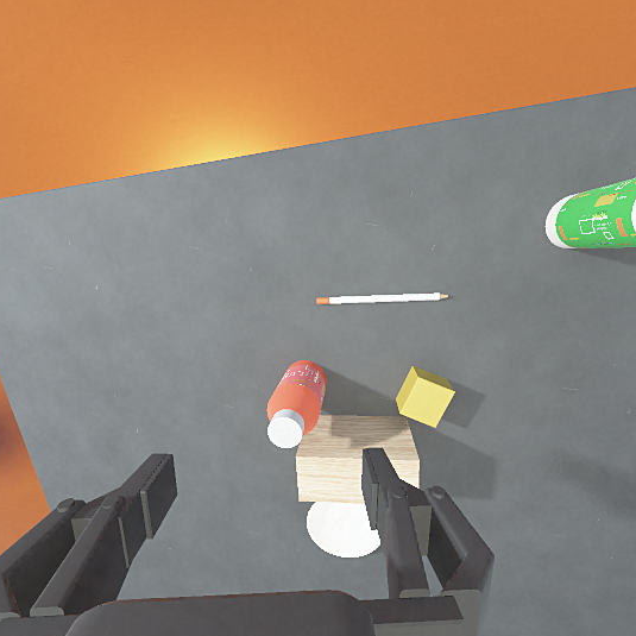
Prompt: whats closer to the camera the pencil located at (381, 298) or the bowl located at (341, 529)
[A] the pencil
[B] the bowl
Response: [A] the pencil

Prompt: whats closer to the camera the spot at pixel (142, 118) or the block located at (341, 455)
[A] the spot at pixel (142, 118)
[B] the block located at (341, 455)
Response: [B] the block located at (341, 455)

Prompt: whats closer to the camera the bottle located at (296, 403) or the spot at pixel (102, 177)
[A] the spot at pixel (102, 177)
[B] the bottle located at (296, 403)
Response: [B] the bottle located at (296, 403)

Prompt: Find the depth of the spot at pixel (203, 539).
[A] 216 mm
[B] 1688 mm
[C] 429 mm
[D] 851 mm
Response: [C] 429 mm

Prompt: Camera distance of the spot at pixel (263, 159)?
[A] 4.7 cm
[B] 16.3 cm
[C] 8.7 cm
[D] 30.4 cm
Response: [D] 30.4 cm

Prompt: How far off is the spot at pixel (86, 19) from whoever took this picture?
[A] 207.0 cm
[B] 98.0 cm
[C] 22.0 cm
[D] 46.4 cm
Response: [B] 98.0 cm

